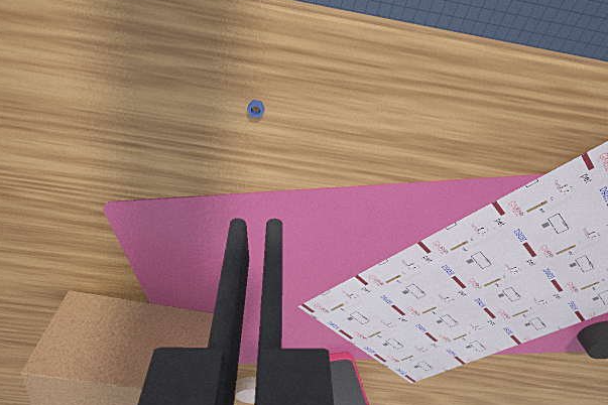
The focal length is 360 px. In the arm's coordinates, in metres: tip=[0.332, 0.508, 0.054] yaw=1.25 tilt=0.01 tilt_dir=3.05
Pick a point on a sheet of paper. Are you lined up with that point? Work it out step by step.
Sheet of paper: pixel (484, 277)
Where the gripper would land: (271, 98)
Gap right in the picture ≈ 0.190 m
Gap up in the picture ≈ -0.171 m
Picture right, in the arm's axes = (cos(yaw), sin(yaw)) = (cos(1.25), sin(1.25)) = (0.315, 0.949)
Picture up, in the arm's axes = (-sin(yaw), cos(yaw)) = (-0.949, 0.315)
Move = gap right × picture right + gap up × picture up = 0.190 × (0.315, 0.949) + (-0.171) × (-0.949, 0.315) = (0.222, 0.126) m
Target = tip + move = (0.332, 0.508) + (0.222, 0.126) = (0.554, 0.634) m
Length of the move = √(0.222² + 0.126²) = 0.255 m
Lined up (within 0.02 m)? 0.255 ≥ 0.02, so no
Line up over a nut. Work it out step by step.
Nut: pixel (254, 113)
Where the gripper would land: (271, 98)
Gap right in the picture ≈ -0.011 m
Gap up in the picture ≈ -0.009 m
Picture right, in the arm's axes = (cos(yaw), sin(yaw)) = (cos(1.25), sin(1.25)) = (0.315, 0.949)
Picture up, in the arm's axes = (-sin(yaw), cos(yaw)) = (-0.949, 0.315)
Move = gap right × picture right + gap up × picture up = -0.011 × (0.315, 0.949) + (-0.009) × (-0.949, 0.315) = (0.005, -0.013) m
Target = tip + move = (0.332, 0.508) + (0.005, -0.013) = (0.337, 0.495) m
Length of the move = √(0.005² + (-0.013)²) = 0.014 m
Lined up already (within 0.02 m)? 0.014 < 0.02, so yes
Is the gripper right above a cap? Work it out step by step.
Cap: pixel (246, 389)
Where the gripper would land: (271, 98)
Gap right in the picture ≈ -0.037 m
Gap up in the picture ≈ -0.362 m
Picture right, in the arm's axes = (cos(yaw), sin(yaw)) = (cos(1.25), sin(1.25)) = (0.315, 0.949)
Picture up, in the arm's axes = (-sin(yaw), cos(yaw)) = (-0.949, 0.315)
Move = gap right × picture right + gap up × picture up = -0.037 × (0.315, 0.949) + (-0.362) × (-0.949, 0.315) = (0.332, -0.149) m
Target = tip + move = (0.332, 0.508) + (0.332, -0.149) = (0.664, 0.359) m
Length of the move = √(0.332² + (-0.149)²) = 0.364 m
Lined up (within 0.02 m)? 0.364 ≥ 0.02, so no
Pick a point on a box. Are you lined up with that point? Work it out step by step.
Box: pixel (104, 355)
Where the gripper would land: (271, 98)
Gap right in the picture ≈ -0.143 m
Gap up in the picture ≈ -0.207 m
Picture right, in the arm's axes = (cos(yaw), sin(yaw)) = (cos(1.25), sin(1.25)) = (0.315, 0.949)
Picture up, in the arm's axes = (-sin(yaw), cos(yaw)) = (-0.949, 0.315)
Move = gap right × picture right + gap up × picture up = -0.143 × (0.315, 0.949) + (-0.207) × (-0.949, 0.315) = (0.151, -0.201) m
Target = tip + move = (0.332, 0.508) + (0.151, -0.201) = (0.483, 0.307) m
Length of the move = √(0.151² + (-0.201)²) = 0.251 m
Lined up (within 0.02 m)? 0.251 ≥ 0.02, so no
